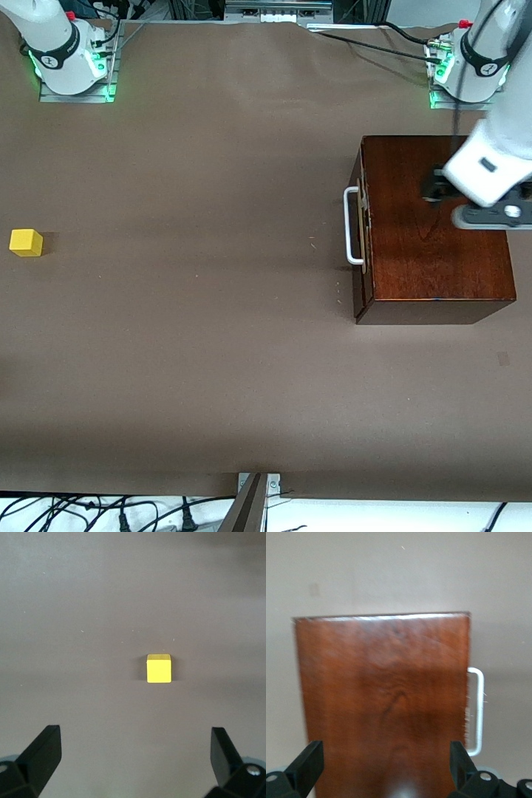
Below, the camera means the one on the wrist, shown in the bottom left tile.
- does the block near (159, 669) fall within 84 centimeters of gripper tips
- yes
